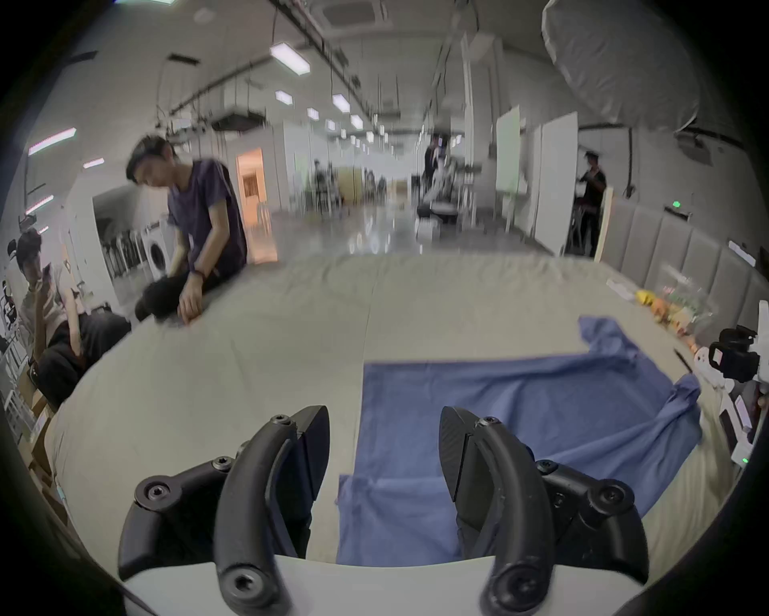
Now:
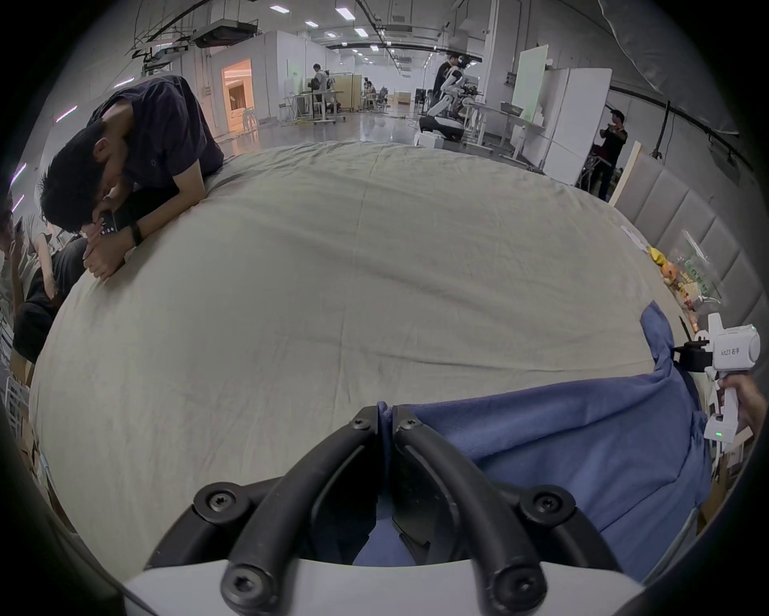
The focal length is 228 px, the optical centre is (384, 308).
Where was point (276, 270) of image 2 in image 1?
[304, 388]
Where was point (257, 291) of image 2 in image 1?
[291, 404]
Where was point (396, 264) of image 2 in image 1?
[392, 381]
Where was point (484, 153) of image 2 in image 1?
[477, 236]
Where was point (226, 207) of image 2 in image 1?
[256, 323]
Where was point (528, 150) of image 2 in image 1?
[518, 219]
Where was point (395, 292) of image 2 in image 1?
[391, 404]
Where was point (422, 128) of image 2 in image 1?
[420, 215]
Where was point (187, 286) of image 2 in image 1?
[232, 393]
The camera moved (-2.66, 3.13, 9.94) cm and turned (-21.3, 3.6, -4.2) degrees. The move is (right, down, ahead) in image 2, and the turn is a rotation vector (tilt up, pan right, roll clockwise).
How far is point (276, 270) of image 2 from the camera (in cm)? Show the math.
In image 1: (304, 388)
Lens distortion: too large to triangulate
Depth ≈ 24.0 cm
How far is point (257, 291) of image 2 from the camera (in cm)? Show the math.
In image 1: (291, 404)
Lens distortion: too large to triangulate
Depth ≈ 22.0 cm
